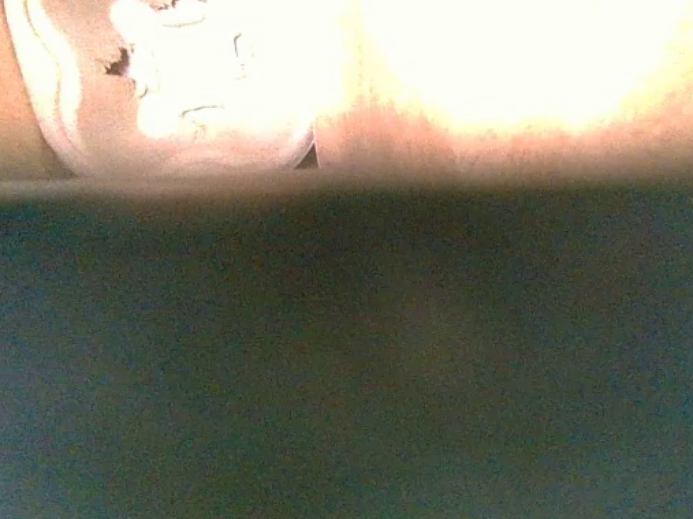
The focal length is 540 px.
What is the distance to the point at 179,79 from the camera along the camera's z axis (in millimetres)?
242

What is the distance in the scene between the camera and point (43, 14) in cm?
22.9

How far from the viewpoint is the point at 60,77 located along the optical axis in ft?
0.773

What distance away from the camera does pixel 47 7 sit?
22.9 centimetres
